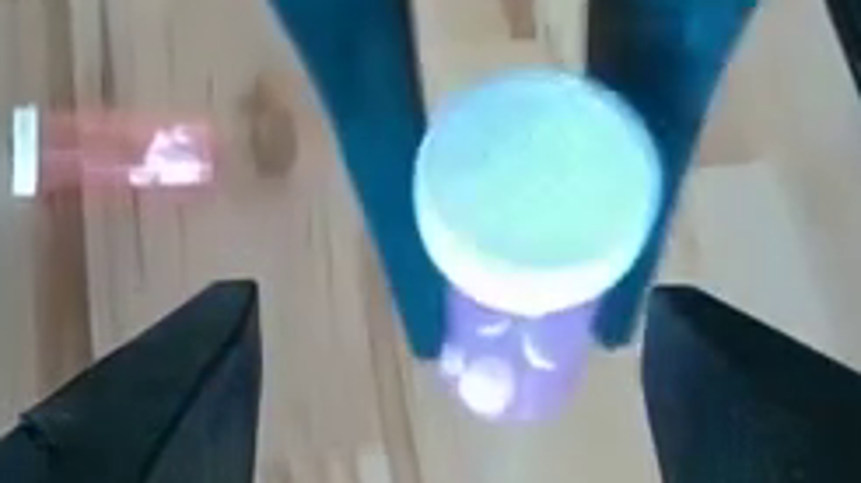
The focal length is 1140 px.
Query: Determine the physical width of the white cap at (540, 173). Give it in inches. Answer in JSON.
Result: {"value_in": 1.0}
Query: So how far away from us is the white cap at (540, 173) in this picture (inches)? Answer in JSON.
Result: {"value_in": 4.8}
